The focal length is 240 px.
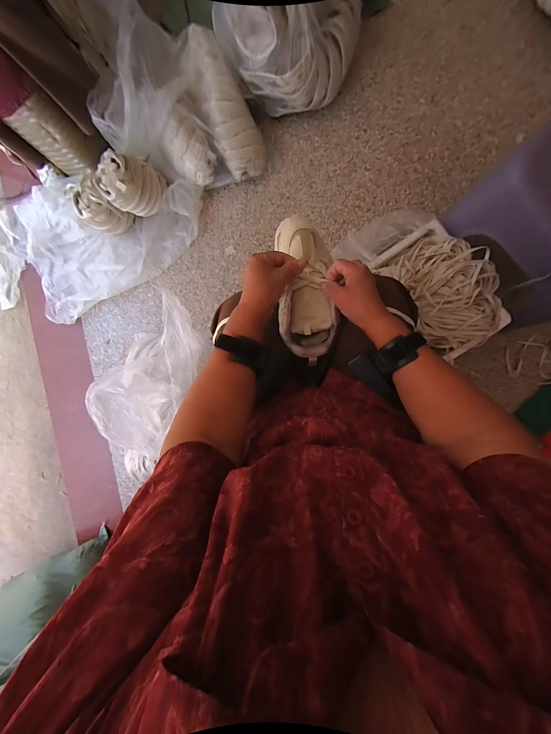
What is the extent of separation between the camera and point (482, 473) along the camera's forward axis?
0.22 meters

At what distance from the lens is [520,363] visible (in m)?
0.74

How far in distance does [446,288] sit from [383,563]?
64.3 centimetres

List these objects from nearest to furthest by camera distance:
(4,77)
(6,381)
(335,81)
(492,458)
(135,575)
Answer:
(135,575), (492,458), (4,77), (335,81), (6,381)

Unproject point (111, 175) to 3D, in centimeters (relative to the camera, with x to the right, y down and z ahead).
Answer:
(-46.1, -53.9, 66.7)

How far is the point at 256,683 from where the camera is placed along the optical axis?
98mm

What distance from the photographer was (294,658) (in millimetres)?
110

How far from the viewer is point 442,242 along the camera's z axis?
62.6 centimetres

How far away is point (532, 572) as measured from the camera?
138mm

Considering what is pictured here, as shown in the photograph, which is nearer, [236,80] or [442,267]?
[442,267]

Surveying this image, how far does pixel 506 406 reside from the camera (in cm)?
76.6

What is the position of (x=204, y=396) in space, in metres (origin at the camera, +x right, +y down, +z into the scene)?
(-0.085, 0.035, 0.283)

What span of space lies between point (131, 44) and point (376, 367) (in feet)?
3.35

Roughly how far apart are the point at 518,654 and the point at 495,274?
2.373 feet

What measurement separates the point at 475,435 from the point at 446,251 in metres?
0.56

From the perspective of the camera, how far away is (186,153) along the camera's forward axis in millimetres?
731

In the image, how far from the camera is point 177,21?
34.28 inches

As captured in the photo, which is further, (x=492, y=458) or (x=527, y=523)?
(x=492, y=458)

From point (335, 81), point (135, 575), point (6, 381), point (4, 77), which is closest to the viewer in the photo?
point (135, 575)

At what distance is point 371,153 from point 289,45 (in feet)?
1.17

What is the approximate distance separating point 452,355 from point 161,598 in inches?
28.97

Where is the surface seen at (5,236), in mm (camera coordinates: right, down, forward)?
(-1029, -497, 908)

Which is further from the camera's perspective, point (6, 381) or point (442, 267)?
point (6, 381)
